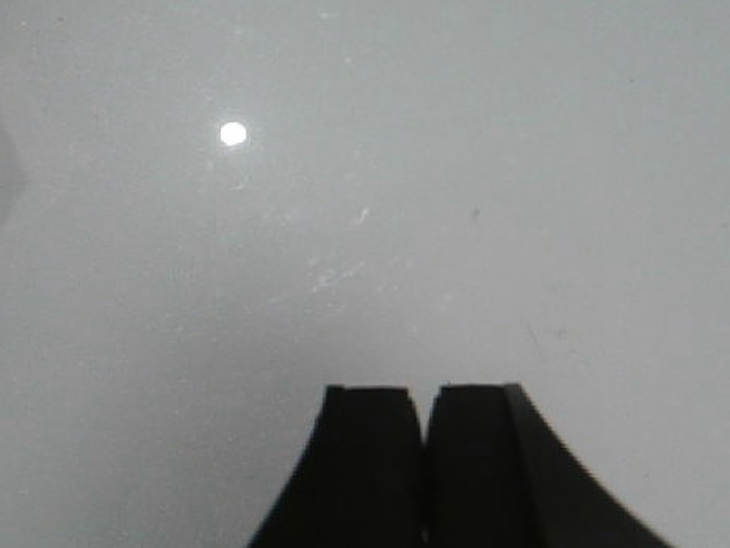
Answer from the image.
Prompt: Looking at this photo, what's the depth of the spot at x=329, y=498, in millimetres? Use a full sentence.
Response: The estimated depth of the spot at x=329, y=498 from the camera is 89 millimetres.

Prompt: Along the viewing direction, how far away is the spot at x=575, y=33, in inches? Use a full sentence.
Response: The spot at x=575, y=33 is at a depth of 14.4 inches.

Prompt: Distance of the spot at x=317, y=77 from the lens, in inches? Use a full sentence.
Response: From the viewpoint of this photo, the spot at x=317, y=77 is 14.0 inches away.

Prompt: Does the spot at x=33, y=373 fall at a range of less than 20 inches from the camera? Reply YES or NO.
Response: YES

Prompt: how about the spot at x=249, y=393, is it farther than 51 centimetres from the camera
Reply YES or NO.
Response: NO

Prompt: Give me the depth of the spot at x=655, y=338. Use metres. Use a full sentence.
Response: Looking through the camera, the spot at x=655, y=338 is about 0.307 metres away.

